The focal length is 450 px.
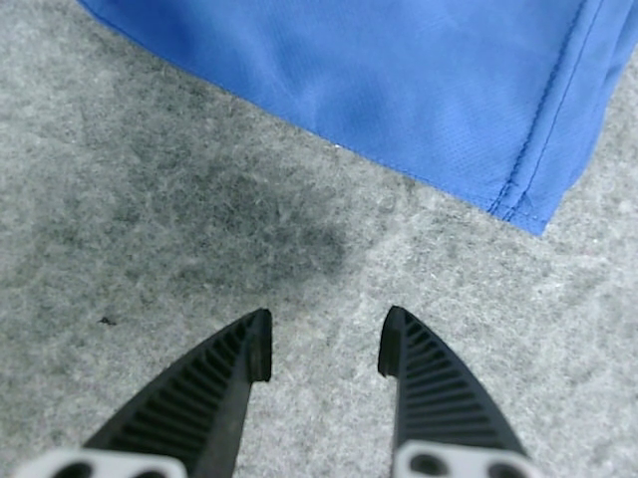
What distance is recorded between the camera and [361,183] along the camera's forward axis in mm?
161

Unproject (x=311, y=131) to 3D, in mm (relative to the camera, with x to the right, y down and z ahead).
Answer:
(0, -35, 156)

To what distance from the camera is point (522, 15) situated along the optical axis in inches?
6.41

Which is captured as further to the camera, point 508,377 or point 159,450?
point 508,377

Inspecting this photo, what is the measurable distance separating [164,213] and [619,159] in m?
0.165

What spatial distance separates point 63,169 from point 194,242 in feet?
0.170

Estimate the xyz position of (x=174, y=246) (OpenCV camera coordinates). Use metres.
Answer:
(-0.047, 0.004, 0.156)

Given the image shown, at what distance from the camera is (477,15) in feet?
0.532

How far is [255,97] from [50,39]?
78 mm

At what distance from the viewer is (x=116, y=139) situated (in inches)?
6.27

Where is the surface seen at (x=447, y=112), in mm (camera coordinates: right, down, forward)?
(46, -42, 156)

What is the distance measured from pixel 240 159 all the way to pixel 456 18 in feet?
0.300

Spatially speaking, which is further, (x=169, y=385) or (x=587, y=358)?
(x=587, y=358)

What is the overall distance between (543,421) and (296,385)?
3.36 inches

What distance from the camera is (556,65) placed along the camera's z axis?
0.159 meters

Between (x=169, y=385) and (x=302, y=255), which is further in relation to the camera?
(x=302, y=255)

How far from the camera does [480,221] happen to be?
161mm

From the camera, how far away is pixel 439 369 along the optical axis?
10.3 centimetres

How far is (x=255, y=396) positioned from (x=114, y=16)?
0.139 metres

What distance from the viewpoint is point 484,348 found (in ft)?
0.514

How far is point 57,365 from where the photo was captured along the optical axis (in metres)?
0.149
